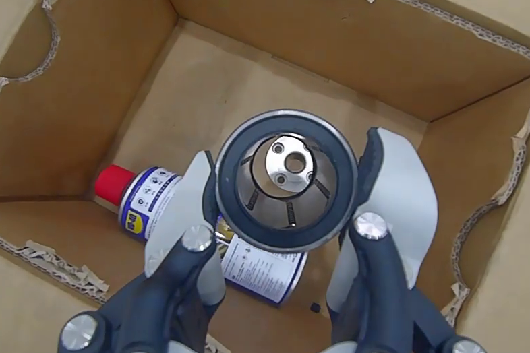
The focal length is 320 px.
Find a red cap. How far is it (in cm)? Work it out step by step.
Pixel: (110, 186)
Endpoints: (103, 199), (122, 167)
Apparent span = sqrt((122 - 103)**2 + (199 - 167)**2) = 37 px
Real span ~ 3.2 cm
Distance from the camera = focal length * real span / apparent span = 320 * 3.2 / 37 = 27.7 cm
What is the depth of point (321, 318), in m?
0.30
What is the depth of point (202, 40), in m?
0.35
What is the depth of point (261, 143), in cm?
10.8
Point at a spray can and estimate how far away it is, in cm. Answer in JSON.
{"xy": [139, 197], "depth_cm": 26.5}
